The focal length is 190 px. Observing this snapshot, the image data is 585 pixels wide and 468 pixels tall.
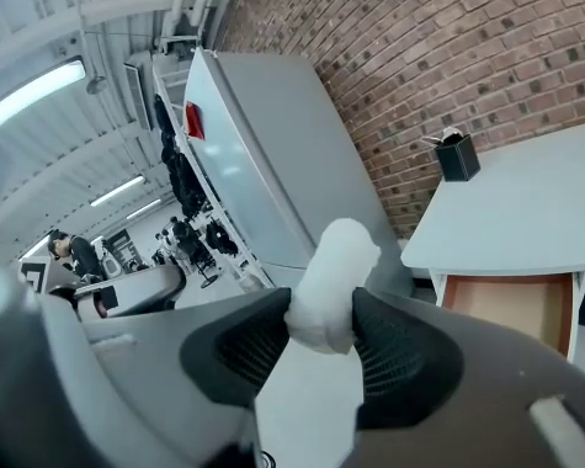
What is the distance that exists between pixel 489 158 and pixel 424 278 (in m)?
0.796

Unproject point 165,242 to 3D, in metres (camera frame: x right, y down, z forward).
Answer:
(-3.565, 0.330, 4.922)

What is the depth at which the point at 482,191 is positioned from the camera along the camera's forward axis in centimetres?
31.1

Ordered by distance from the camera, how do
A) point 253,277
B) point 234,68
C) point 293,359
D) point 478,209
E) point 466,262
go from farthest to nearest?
point 253,277 > point 293,359 > point 234,68 > point 478,209 > point 466,262

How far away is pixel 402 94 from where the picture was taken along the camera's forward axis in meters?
0.544

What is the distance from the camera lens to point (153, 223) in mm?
4859

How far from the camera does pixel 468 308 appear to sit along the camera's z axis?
0.342 meters

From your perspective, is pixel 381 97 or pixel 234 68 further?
pixel 381 97

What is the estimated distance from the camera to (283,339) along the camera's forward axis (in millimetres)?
116

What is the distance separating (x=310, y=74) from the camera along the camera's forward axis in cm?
68.2

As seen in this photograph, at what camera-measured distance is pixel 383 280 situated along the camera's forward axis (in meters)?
0.842

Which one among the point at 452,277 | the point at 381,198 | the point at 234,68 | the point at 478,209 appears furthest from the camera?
the point at 381,198

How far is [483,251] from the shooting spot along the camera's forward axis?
8.49 inches

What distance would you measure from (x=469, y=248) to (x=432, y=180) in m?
0.602

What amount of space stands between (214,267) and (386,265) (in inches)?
170.02

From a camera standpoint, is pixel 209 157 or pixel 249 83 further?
pixel 209 157

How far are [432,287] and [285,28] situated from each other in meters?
1.793

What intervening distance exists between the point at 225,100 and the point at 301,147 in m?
0.299

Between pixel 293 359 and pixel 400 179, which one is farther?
pixel 293 359

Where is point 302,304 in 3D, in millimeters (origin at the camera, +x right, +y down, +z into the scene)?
(5, 41, 108)

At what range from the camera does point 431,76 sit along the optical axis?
0.417 metres

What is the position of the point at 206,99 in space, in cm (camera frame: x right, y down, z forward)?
(-31.6, -44.5, 52.0)

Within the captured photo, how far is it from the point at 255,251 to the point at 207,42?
6.556ft
